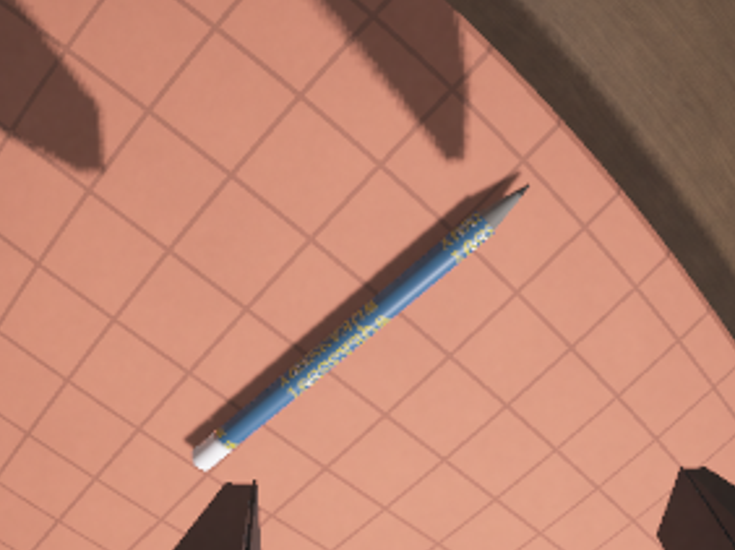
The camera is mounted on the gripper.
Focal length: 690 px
As seen by the hand camera, should the hand move up or down to line up on the spot at (92,217)? Format: JSON Answer: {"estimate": "up"}
Is the pen seen at (355,329) still farther away than 110 mm along the line the tool tip is pointing? Format: JSON Answer: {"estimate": false}
What is the forward (approach-axis) distance from the jaw tips to the spot at (139,491)? [millimetres] Format: JSON Answer: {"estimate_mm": 75}
Should the jaws be shifted right to match up with the pen seen at (355,329)? Format: JSON Answer: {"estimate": false}
